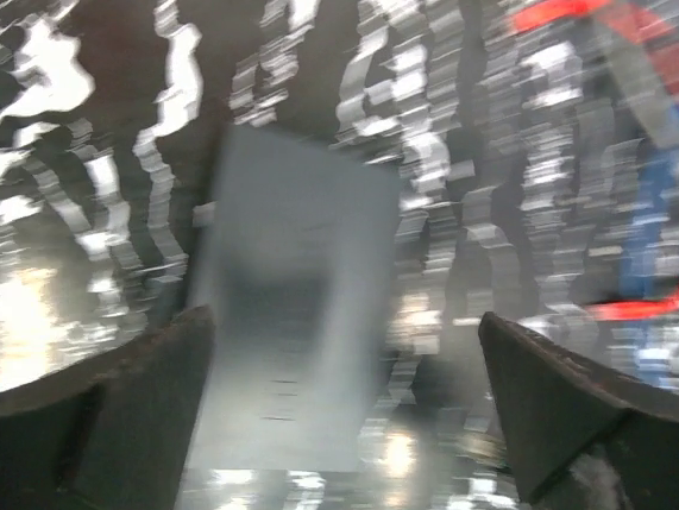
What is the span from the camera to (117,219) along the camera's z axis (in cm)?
21.5

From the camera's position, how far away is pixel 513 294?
0.300 meters

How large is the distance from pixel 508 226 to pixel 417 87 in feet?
0.347

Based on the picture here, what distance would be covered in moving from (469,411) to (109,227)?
229 millimetres

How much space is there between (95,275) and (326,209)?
4.29 inches

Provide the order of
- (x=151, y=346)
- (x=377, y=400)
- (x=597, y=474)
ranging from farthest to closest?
(x=377, y=400) → (x=151, y=346) → (x=597, y=474)

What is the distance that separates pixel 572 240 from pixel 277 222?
219 mm

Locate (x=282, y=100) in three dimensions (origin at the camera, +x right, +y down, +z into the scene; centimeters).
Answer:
(-3.0, -8.1, 24.4)

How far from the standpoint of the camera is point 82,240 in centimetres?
21.0

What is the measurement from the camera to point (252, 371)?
21.2 cm

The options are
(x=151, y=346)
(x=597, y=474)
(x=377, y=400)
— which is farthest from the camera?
(x=377, y=400)

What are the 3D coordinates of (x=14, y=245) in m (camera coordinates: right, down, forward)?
(-0.138, -0.004, 0.200)

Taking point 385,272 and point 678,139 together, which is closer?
point 385,272

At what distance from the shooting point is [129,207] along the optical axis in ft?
0.711

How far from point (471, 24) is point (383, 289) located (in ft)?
0.594

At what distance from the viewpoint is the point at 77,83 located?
210mm

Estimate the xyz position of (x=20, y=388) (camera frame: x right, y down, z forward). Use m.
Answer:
(-0.057, 0.024, 0.083)

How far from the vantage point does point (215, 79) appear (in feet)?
0.759

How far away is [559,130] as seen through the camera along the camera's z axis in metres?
0.316

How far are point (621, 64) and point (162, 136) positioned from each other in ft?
1.080

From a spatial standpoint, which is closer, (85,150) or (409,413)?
(85,150)

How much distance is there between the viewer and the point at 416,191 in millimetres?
273

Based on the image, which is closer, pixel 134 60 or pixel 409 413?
pixel 134 60
